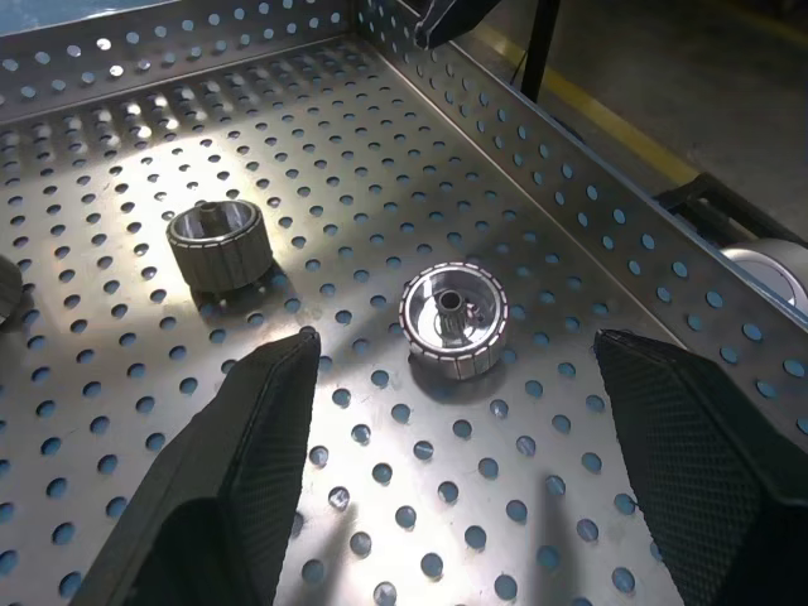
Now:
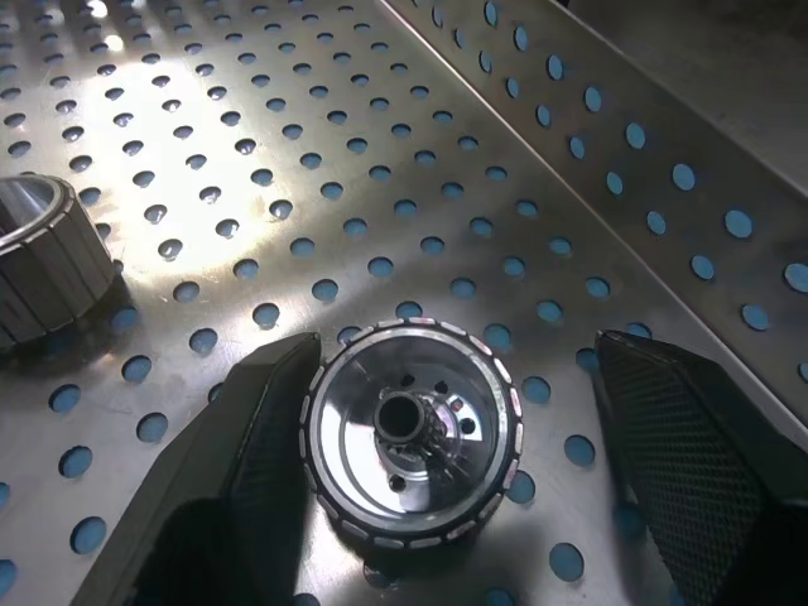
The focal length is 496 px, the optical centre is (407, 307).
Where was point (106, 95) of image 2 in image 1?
[233, 153]
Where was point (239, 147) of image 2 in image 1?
[327, 184]
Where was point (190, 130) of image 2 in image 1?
[293, 174]
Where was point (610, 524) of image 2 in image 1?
[561, 375]
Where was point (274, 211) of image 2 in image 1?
[356, 222]
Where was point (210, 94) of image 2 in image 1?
[301, 150]
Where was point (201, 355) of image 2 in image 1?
[327, 303]
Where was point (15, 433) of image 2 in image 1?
[232, 345]
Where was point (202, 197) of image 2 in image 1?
[310, 215]
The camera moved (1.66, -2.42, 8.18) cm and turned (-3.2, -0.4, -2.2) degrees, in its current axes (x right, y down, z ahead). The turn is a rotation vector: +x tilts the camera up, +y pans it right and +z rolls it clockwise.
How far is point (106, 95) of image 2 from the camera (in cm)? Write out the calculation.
In image 1: (233, 153)
Lens distortion: small
With the camera's turn undone = (233, 153) rotated by (3.2, 0.4, 2.2) degrees = (240, 116)
Disparity in x = 240 - 106 = 134 px
Pixels from centre = 240 - 407 = -167 px
Depth = (focal length × move right - pixels from centre × move ahead) / disparity = (496 × 1.66 - (-167) × 8.18) / 134 = (823.36 - (-1366.06)) / 134 = 2189.42 / 134 = 16.3 cm
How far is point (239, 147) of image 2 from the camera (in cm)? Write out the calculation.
In image 1: (327, 184)
Lens distortion: small
With the camera's turn undone = (327, 184) rotated by (3.2, 0.4, 2.2) degrees = (335, 151)
Disparity in x = 335 - 239 = 96 px
Pixels from centre = 335 - 407 = -72 px
Depth = (focal length × move right - pixels from centre × move ahead) / disparity = (496 × 1.66 - (-72) × 8.18) / 96 = (823.36 - (-588.96)) / 96 = 1412.32 / 96 = 14.7 cm
